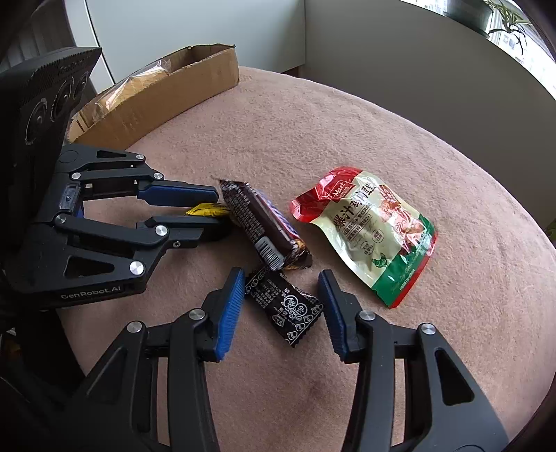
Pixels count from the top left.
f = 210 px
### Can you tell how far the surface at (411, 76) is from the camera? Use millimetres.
425

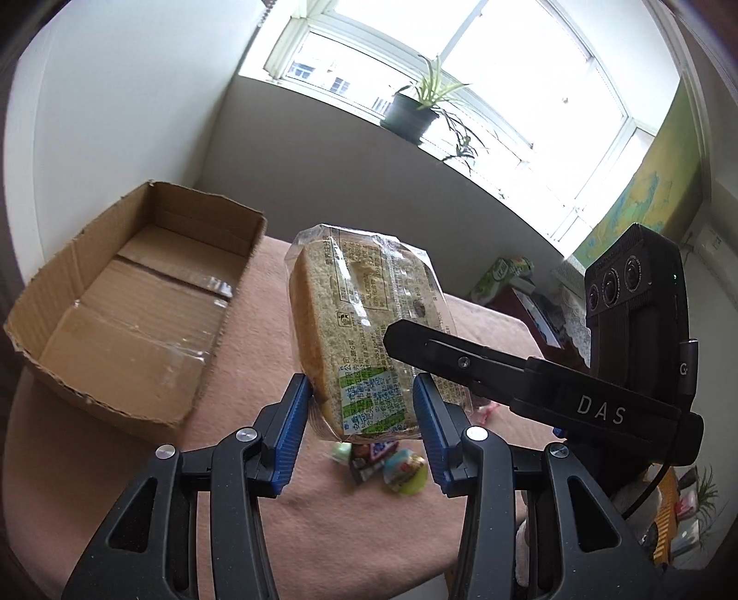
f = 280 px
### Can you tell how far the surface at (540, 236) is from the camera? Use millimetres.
1012

